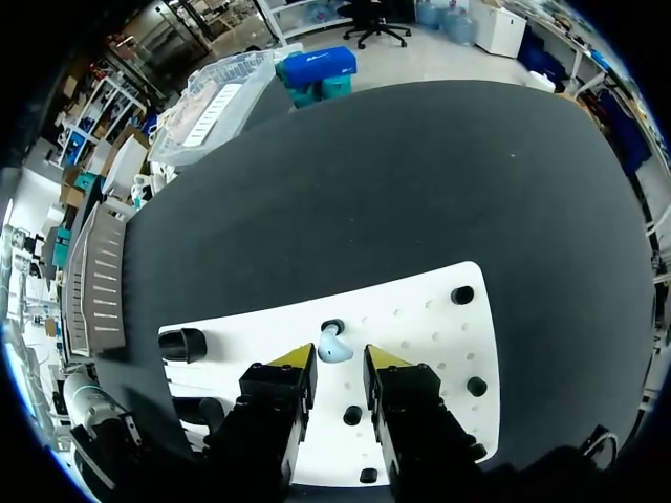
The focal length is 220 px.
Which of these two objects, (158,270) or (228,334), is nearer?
(228,334)

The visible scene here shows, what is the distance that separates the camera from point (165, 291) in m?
0.189

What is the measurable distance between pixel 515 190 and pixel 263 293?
21.8 centimetres

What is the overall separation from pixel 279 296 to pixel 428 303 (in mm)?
102

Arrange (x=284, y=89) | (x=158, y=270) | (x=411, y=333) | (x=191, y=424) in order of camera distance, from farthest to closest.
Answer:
(x=284, y=89) > (x=158, y=270) > (x=191, y=424) > (x=411, y=333)

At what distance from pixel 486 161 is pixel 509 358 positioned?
0.154 meters

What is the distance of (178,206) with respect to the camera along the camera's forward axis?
209 millimetres

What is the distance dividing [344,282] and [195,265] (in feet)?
0.485

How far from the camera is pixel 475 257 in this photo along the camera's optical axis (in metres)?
0.131

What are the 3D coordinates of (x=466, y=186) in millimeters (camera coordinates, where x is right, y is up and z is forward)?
(95, 58, 141)

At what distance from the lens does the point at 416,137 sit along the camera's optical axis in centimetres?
15.7

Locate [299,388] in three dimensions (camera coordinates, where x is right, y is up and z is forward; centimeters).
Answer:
(-1.5, -4.5, 7.0)

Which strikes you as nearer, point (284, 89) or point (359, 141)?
point (359, 141)

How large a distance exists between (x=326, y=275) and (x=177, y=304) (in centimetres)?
16.4

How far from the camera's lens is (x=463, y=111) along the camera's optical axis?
153 mm

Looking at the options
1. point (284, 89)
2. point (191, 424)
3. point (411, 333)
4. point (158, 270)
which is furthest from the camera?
point (284, 89)

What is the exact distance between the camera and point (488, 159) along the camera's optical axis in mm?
140

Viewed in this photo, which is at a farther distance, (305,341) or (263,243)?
(263,243)

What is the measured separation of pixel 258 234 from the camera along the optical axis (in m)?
0.171

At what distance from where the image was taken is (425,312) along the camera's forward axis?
12.4cm

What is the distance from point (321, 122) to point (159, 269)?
243 millimetres

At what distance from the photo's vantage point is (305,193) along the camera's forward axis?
16.8 cm

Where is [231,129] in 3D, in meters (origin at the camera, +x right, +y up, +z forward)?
(-0.229, 0.281, 0.362)
